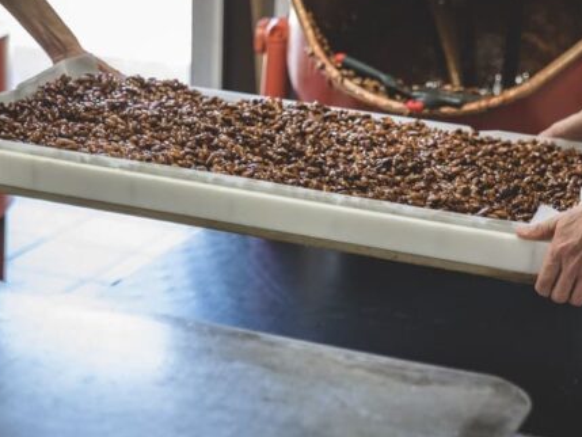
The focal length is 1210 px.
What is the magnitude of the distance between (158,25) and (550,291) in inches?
128

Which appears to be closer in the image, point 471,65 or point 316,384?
point 316,384

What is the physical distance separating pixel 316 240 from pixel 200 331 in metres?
0.68

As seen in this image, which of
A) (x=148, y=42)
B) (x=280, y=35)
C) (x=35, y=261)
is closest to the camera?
(x=280, y=35)

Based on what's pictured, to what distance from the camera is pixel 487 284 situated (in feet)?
10.2

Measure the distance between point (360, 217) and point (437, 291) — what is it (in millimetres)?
1165

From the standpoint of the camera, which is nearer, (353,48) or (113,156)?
(113,156)

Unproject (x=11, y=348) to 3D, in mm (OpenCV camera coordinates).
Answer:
(-291, 135, 1268)

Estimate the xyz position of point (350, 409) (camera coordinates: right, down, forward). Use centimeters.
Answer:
(6, 18, 116)

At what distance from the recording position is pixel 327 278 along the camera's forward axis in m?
3.09

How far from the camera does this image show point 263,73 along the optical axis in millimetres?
3461

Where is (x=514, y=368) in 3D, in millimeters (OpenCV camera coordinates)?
(485, 325, 2608)

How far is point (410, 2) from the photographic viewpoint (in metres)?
3.53

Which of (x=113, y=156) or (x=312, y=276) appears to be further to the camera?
(x=312, y=276)

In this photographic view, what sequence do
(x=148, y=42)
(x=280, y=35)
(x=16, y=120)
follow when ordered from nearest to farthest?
(x=16, y=120) → (x=280, y=35) → (x=148, y=42)

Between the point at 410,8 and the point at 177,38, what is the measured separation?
5.05 feet

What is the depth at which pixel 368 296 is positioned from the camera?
2982 mm

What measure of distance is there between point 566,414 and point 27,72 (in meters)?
3.46

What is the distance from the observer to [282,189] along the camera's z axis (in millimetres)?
2014

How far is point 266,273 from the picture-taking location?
3.05 m

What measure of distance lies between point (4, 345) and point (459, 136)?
128cm

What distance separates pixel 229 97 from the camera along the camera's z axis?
260 centimetres

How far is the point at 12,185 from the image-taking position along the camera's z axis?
2.17 meters
